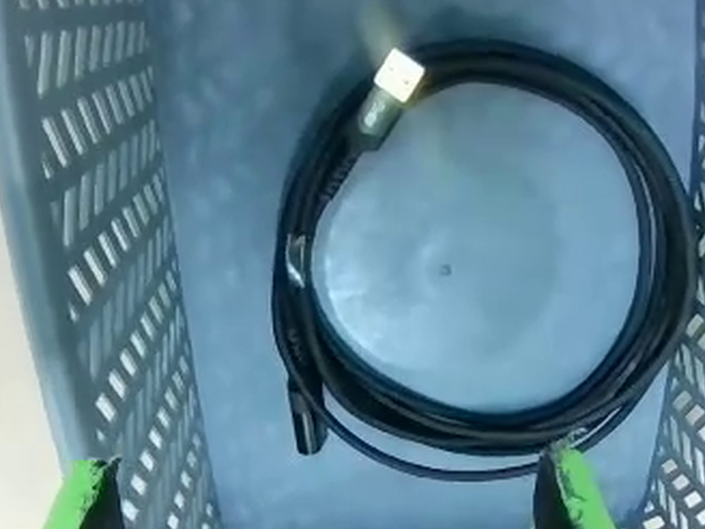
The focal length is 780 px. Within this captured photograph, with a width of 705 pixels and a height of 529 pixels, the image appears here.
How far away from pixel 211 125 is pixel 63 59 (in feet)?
0.328

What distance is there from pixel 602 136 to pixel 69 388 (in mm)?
208

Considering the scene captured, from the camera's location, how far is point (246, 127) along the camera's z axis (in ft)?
0.883

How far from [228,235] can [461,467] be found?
14.4 cm

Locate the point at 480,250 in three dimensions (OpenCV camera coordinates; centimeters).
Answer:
(4.9, -0.5, 29.4)

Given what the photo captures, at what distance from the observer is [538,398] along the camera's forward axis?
1.052ft

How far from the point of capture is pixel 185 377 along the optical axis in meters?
0.286

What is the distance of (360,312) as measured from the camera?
30.1cm

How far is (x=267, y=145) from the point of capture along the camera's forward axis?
272 mm

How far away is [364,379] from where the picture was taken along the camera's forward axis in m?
0.306

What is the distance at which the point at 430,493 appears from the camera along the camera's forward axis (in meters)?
0.335

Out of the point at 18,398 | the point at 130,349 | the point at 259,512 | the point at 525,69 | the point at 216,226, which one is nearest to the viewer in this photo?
the point at 130,349

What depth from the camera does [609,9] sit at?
0.262 m

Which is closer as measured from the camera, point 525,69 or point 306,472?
point 525,69

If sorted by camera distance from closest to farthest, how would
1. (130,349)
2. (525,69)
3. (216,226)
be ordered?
(130,349) → (525,69) → (216,226)

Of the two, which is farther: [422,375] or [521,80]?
[422,375]

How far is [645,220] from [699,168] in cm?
3.0

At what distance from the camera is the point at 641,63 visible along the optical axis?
0.887 feet

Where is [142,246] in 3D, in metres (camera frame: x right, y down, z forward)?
(-0.065, -0.006, 0.237)

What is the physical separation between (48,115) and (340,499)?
228mm

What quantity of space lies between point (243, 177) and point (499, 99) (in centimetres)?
9.6

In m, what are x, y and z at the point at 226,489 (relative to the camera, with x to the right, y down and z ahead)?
(-0.054, 0.098, 0.325)

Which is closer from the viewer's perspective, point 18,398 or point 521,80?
point 521,80
